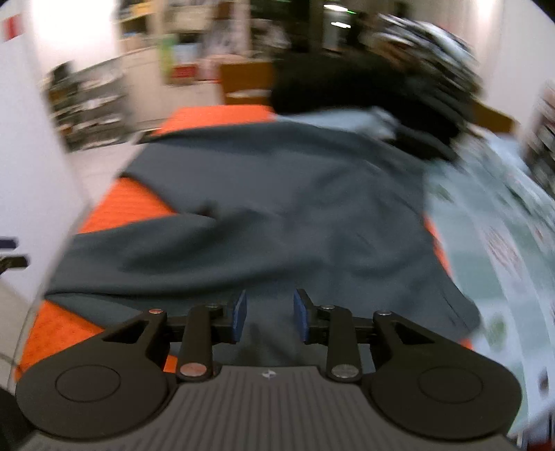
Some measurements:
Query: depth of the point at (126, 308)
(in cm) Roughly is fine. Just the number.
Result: 26
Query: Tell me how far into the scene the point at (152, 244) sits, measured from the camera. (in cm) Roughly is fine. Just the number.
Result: 30
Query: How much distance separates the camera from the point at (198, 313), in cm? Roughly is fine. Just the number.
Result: 9
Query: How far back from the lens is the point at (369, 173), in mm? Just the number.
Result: 405
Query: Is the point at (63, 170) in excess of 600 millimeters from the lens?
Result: Yep
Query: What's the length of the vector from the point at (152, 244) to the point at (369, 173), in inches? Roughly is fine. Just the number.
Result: 14
